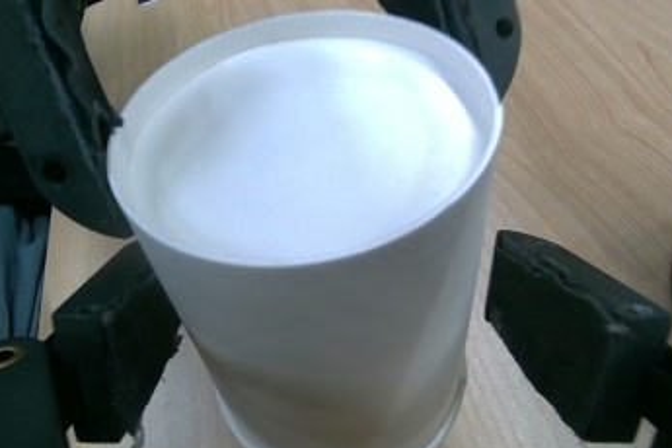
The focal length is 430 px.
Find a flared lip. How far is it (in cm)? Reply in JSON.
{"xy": [343, 24], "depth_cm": 7.5}
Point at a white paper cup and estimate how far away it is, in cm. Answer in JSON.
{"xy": [302, 143], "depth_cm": 6.8}
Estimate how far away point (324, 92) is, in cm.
7.2
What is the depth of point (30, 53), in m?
0.062
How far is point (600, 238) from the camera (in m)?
0.178
